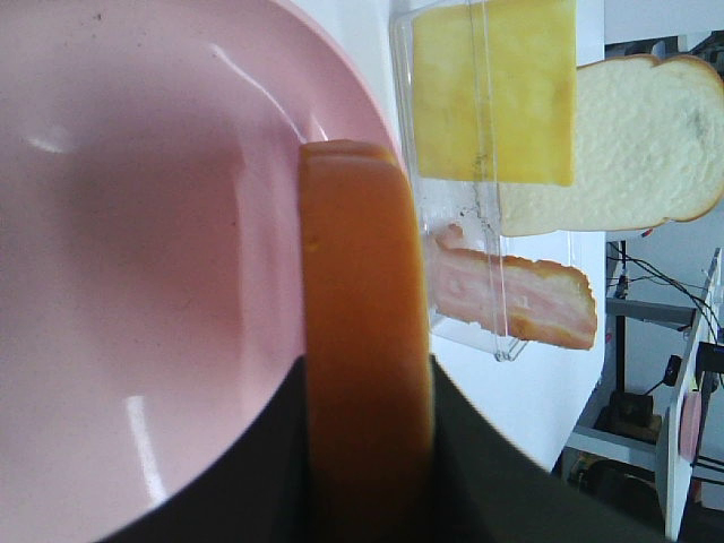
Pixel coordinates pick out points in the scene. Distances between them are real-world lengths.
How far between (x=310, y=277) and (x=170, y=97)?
0.115 meters

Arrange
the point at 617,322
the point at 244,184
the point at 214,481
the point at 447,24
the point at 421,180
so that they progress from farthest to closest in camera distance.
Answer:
the point at 617,322 → the point at 421,180 → the point at 447,24 → the point at 244,184 → the point at 214,481

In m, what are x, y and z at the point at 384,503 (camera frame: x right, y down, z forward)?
(0.003, 0.036, 0.079)

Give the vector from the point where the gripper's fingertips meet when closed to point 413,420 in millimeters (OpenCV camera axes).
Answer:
(8, -7, -40)

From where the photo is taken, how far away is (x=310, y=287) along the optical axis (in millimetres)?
82

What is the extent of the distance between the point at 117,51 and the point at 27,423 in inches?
4.05

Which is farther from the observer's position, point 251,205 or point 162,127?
point 251,205

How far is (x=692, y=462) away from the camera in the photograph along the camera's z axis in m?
1.687

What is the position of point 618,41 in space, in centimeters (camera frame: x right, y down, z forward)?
(26.9, -21.4, 58.8)

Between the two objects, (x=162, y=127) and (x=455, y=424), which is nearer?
(x=455, y=424)

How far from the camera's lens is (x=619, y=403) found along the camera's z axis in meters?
3.732

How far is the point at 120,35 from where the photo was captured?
155 mm

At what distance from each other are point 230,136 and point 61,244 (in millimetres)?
66

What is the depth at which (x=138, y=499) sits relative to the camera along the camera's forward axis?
0.579 feet

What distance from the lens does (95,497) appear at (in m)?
0.165

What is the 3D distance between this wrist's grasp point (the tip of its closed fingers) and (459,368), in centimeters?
26.3

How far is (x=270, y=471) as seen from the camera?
0.247 feet

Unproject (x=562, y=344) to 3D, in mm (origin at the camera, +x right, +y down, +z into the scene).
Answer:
(96, 46, 266)

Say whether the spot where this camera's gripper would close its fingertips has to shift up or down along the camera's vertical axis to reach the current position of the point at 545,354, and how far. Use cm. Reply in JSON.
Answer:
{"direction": "down", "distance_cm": 6.7}

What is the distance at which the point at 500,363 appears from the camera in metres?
0.427

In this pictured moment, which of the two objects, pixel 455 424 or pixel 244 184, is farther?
pixel 244 184

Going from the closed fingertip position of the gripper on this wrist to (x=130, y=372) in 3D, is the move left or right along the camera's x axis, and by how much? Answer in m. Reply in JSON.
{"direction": "left", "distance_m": 0.070}

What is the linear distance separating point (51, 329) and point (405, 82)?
19.9 cm

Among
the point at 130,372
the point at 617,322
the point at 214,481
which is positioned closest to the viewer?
the point at 214,481

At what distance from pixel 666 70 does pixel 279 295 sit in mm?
249

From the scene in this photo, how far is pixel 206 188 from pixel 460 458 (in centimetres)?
13.6

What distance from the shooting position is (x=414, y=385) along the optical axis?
8.2 cm
